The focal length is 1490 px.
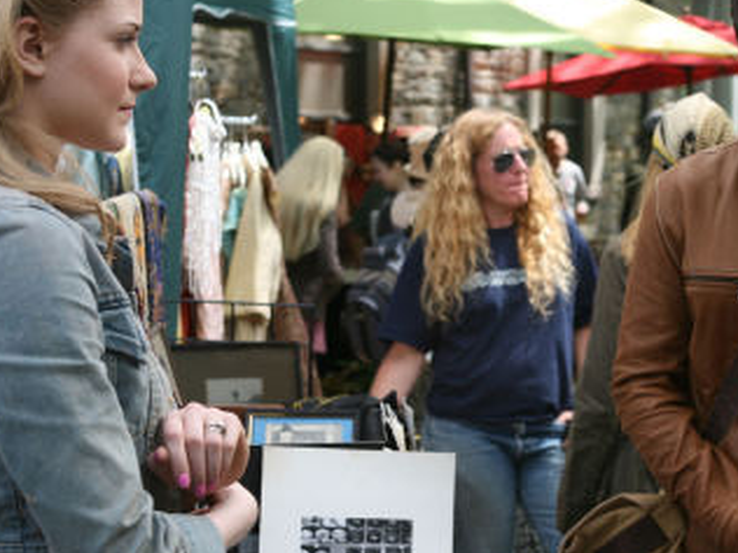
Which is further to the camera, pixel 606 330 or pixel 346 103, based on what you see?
pixel 346 103

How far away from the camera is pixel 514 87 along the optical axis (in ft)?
46.0

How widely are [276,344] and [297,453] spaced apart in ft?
6.00

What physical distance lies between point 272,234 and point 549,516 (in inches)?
107

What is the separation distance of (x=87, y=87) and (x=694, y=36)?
30.0ft

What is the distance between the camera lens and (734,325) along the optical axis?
267 centimetres

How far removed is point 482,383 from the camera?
494 cm

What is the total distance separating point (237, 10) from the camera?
879 cm

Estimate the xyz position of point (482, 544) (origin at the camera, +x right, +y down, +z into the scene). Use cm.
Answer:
(36, 87, 479)

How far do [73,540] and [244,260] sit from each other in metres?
5.58

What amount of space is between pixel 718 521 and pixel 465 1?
24.2 ft

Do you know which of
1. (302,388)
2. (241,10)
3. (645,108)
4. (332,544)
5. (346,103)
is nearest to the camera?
(332,544)

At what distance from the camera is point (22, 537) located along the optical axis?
1631 mm

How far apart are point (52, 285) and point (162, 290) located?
10.4 ft

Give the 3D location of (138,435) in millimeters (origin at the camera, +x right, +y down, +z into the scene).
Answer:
(-257, 179, 1719)

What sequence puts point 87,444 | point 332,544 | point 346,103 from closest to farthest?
point 87,444 → point 332,544 → point 346,103

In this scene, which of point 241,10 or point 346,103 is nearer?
point 241,10

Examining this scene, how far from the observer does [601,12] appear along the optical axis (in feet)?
34.0

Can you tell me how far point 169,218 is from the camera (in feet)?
16.6

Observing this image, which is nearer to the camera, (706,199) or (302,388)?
(706,199)

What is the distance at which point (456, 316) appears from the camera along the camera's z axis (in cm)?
496

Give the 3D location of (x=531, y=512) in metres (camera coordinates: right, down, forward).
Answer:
(0.55, 0.81, 5.05)

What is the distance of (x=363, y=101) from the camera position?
51.3ft
